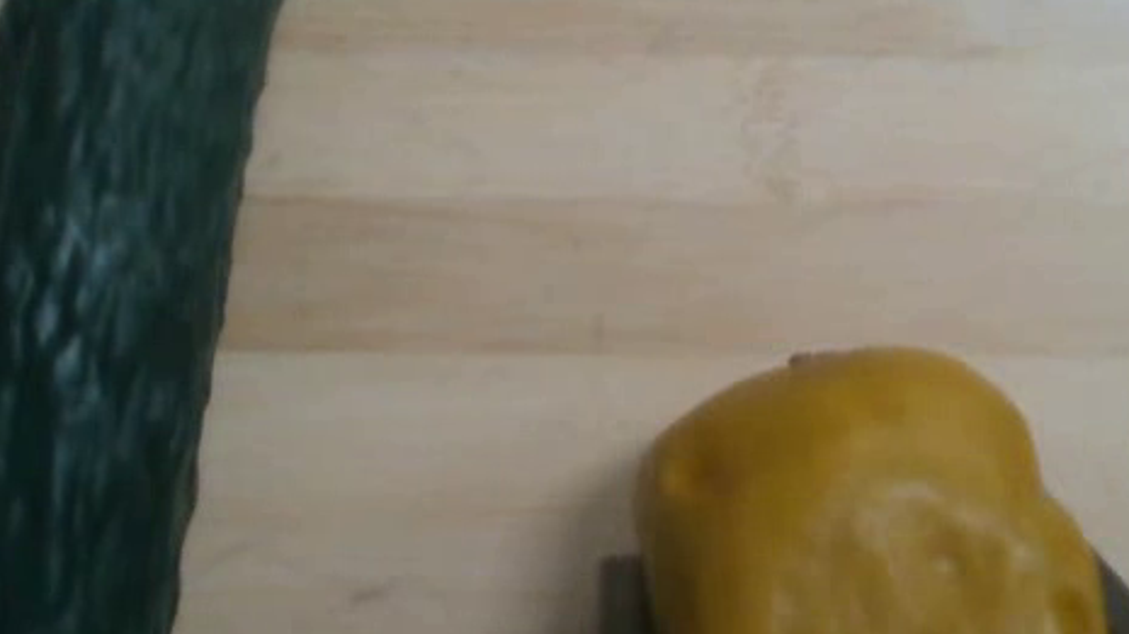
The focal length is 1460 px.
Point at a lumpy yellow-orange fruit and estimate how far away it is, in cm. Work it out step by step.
Location: (877, 589)
Edges: (656, 629), (1098, 582)
Size in the image = √((1098 - 656)² + (629 - 582)²) = 444 px
Actual size ≈ 4.5 cm
Distance from the camera = focal length × actual size / size in the image = 1460 × 4.5 / 444 = 14.8 cm
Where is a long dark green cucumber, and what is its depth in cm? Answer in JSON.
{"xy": [61, 368], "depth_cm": 16.8}
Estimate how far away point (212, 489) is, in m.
0.195
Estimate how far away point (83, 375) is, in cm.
16.9
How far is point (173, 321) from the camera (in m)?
0.175
